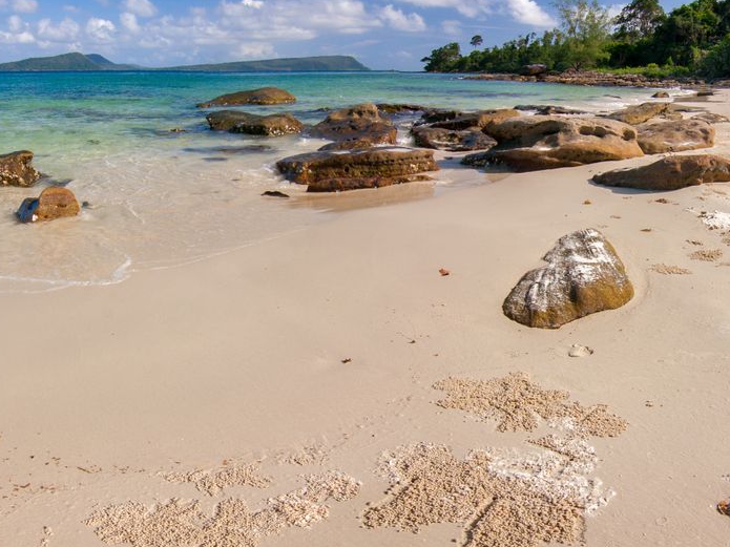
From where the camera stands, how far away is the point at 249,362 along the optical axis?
367 cm

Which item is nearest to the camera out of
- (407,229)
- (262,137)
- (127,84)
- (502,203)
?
(407,229)

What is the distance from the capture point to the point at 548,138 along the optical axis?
32.4 ft

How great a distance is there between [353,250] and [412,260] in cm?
67

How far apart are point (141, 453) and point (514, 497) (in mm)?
1768

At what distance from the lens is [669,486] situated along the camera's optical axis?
2.44 metres

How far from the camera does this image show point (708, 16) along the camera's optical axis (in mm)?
51768

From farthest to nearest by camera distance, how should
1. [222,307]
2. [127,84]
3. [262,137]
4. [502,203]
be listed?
[127,84] → [262,137] → [502,203] → [222,307]

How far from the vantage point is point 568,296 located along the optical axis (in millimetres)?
4080

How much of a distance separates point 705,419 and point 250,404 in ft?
7.74

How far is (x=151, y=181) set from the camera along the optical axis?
9.72 metres

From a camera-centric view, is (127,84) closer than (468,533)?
No

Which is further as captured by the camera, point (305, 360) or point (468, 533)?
point (305, 360)

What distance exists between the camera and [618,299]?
4.11 metres

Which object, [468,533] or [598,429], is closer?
[468,533]

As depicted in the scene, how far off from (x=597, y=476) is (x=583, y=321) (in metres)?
1.61

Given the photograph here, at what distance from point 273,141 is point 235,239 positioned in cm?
881

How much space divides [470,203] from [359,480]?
5.31 metres

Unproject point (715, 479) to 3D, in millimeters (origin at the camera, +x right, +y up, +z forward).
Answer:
(1507, -883, 2462)

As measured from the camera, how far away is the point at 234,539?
228 cm

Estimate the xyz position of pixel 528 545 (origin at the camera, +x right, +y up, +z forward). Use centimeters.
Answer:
(61, -102, 217)

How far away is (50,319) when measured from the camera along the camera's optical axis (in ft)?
14.6

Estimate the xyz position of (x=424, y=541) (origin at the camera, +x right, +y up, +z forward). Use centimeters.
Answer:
(23, -103, 224)
